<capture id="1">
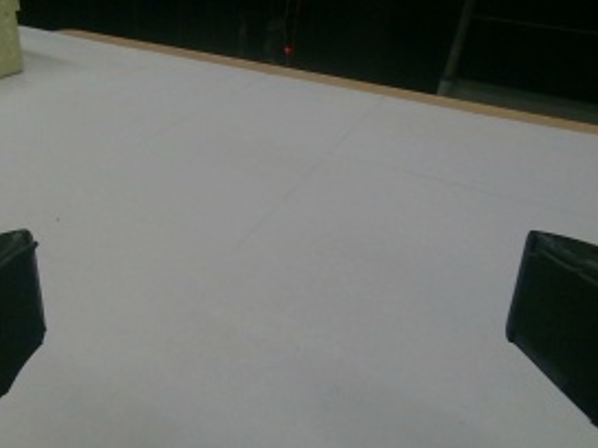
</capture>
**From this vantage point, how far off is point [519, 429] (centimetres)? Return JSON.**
{"value_cm": 16.9}

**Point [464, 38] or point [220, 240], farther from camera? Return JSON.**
{"value": "point [464, 38]"}

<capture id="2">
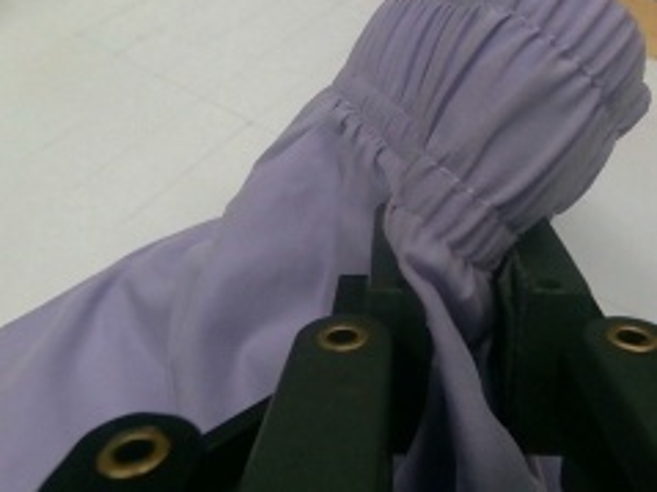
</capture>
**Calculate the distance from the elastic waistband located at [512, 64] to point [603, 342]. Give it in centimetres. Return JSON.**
{"value_cm": 4.3}

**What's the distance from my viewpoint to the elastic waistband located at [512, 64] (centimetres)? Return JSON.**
{"value_cm": 8.6}

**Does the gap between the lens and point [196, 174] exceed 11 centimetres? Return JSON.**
{"value": true}

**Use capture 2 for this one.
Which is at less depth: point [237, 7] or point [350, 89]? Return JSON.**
{"value": "point [350, 89]"}

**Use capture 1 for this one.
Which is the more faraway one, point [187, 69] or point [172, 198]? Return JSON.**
{"value": "point [187, 69]"}

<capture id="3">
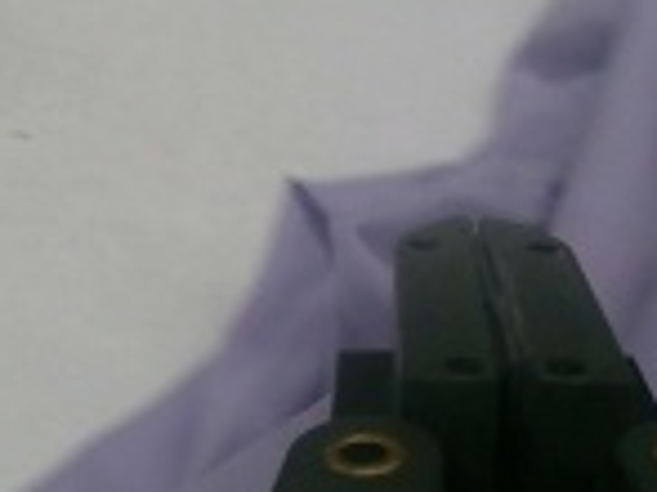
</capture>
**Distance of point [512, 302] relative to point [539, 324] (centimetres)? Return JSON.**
{"value_cm": 0.6}

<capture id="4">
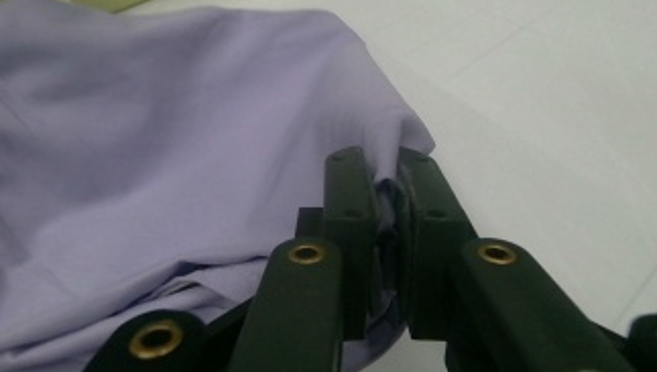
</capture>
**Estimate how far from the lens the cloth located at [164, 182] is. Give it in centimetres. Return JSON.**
{"value_cm": 18.0}

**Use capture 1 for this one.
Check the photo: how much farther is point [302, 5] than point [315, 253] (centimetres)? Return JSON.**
{"value_cm": 160.3}

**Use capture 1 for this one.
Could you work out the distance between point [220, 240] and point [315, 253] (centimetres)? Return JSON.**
{"value_cm": 4.8}

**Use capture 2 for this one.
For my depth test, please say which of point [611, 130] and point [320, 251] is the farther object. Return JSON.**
{"value": "point [320, 251]"}

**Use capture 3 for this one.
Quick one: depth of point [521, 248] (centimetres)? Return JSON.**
{"value_cm": 10.6}

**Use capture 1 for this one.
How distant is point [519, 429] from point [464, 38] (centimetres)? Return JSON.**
{"value_cm": 159.7}

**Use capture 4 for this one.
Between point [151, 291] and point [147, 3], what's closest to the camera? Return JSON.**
{"value": "point [151, 291]"}

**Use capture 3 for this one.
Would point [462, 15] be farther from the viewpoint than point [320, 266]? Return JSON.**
{"value": true}

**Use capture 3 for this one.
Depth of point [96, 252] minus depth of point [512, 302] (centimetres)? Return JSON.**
{"value_cm": 9.5}

